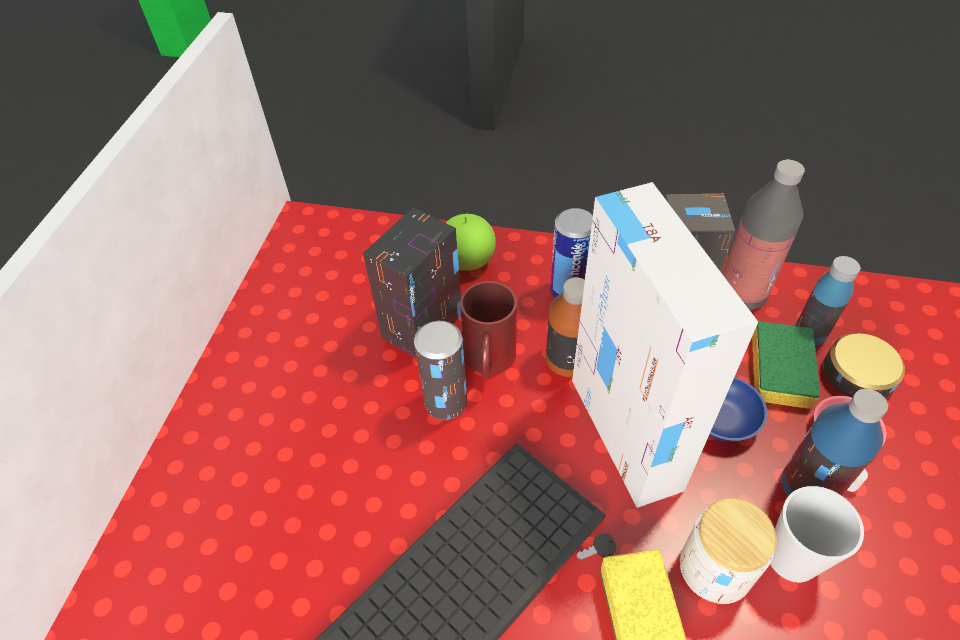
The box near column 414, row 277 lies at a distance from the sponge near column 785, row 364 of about 18.2 inches.
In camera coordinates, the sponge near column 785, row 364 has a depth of 34.3 inches.
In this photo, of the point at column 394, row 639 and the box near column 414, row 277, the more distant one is the box near column 414, row 277.
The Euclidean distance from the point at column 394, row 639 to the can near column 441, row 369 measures 10.8 inches.
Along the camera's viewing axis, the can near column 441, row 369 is 30.9 inches out.
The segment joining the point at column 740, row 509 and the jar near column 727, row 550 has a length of 1.8 inches.
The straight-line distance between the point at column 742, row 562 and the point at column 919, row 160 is 79.0 inches.
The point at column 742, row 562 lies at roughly 25.7 inches from the camera.
